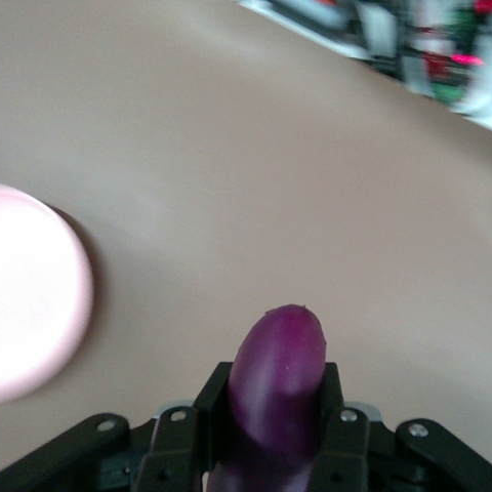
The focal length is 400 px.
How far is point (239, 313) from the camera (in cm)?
40.6
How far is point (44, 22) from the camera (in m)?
0.42
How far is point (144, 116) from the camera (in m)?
0.42
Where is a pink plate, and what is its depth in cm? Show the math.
Location: (15, 291)
Edges: (31, 197), (31, 392)
Span in the image = 392 − 197 = 195 px
Actual span ≈ 18.9 cm
Distance from the camera = focal length × actual span / span in the image = 400 × 18.9 / 195 = 38.8 cm
